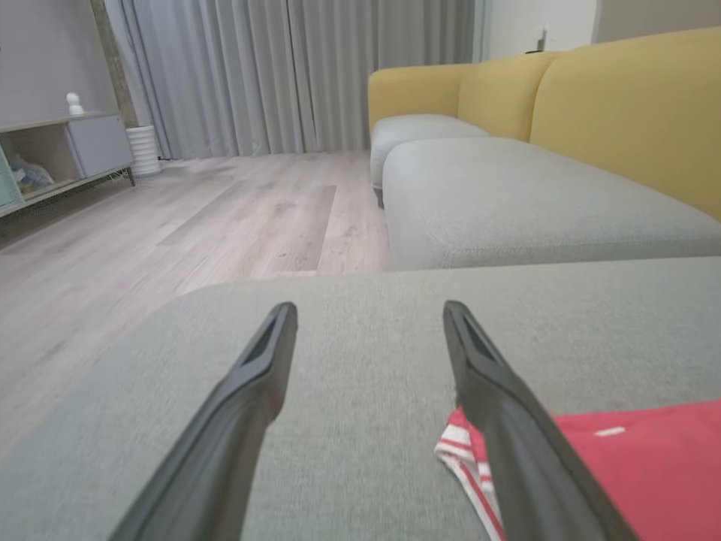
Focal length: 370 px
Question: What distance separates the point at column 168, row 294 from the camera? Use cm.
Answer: 116.5 centimeters

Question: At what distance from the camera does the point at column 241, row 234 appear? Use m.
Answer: 1.625 meters

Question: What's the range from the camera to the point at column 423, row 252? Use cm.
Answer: 64.9 centimeters

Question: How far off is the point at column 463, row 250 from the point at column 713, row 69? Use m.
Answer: 0.646 meters

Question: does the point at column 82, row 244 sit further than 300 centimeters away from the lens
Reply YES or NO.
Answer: NO

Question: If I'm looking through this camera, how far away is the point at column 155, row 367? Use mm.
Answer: 309 millimeters

